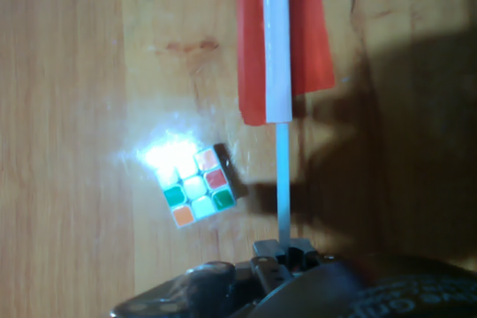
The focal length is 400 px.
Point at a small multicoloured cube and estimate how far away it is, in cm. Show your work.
Pixel: (194, 182)
Endpoints: (166, 199), (225, 175)
Apparent size = sqrt((225 - 166)^2 + (199 - 175)^2) = 64 px
Real size: about 5.4 cm
Distance = focal length * real size / apparent size = 400 * 5.4 / 64 = 33.8 cm
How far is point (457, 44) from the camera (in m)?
0.376
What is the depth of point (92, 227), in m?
0.399
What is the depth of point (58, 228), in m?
0.401
